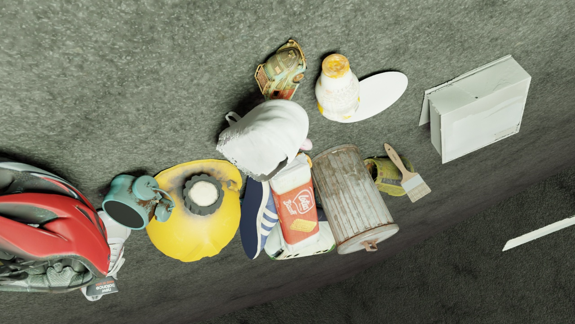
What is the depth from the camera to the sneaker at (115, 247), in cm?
78.5
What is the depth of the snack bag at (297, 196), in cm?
79.8
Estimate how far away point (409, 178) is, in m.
0.889
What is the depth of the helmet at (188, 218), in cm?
77.1
